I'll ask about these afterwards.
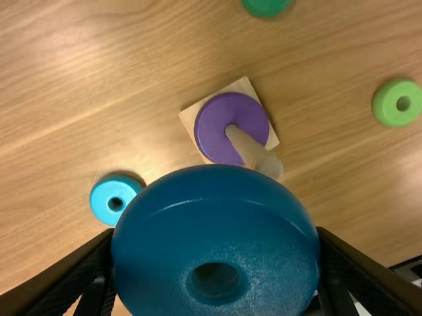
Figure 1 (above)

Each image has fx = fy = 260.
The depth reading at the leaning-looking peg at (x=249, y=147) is six inches.
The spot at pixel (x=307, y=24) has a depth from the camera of eleven inches.
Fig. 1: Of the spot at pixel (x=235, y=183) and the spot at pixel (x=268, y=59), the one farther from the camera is the spot at pixel (x=268, y=59).
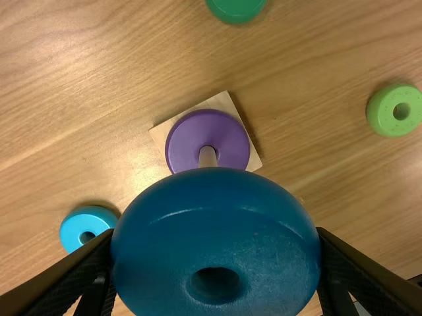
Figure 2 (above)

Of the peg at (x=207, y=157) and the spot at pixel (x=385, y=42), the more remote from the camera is the spot at pixel (x=385, y=42).
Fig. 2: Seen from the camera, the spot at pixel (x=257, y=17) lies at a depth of nine inches.
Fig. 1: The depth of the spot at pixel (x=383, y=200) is thirteen inches.
